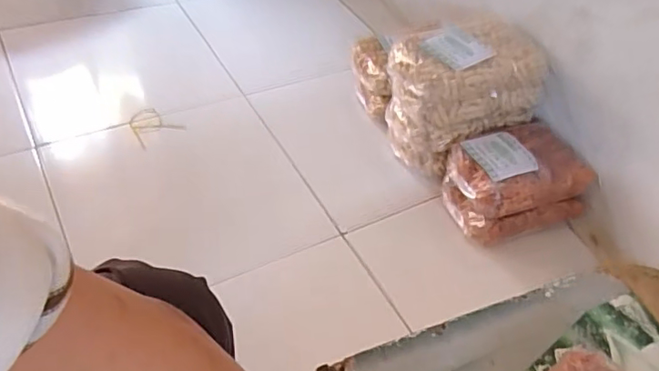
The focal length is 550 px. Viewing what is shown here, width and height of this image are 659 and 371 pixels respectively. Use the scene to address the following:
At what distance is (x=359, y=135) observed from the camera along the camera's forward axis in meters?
1.210

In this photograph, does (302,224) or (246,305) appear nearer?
(246,305)

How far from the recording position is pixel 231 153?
1.071 m

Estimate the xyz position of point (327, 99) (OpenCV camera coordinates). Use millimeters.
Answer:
(-5, -186, 1191)

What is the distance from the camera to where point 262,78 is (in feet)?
5.431

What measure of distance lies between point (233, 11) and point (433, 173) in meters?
0.860

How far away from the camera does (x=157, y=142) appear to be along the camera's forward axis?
1041mm

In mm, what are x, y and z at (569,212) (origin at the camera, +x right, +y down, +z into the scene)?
(420, 47, 962)

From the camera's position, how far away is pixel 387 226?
0.957 metres

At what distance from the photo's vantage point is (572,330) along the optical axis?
2.065 ft

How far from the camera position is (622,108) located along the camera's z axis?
2.782 feet

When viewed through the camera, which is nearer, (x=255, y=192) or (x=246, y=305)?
(x=246, y=305)

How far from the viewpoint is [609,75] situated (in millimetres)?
862

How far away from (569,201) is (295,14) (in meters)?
0.929

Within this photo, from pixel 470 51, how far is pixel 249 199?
480 millimetres

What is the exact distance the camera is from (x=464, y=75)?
2.858ft

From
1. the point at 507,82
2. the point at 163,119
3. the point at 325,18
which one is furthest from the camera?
the point at 325,18

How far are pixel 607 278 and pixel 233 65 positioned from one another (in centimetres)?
124.4

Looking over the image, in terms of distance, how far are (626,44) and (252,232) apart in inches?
26.91

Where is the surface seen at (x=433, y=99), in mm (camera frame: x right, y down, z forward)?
(170, -141, 898)

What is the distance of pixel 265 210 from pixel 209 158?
0.488ft

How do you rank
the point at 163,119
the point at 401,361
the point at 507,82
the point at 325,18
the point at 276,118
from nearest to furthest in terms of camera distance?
the point at 401,361 < the point at 507,82 < the point at 163,119 < the point at 276,118 < the point at 325,18

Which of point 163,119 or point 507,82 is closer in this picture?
point 507,82
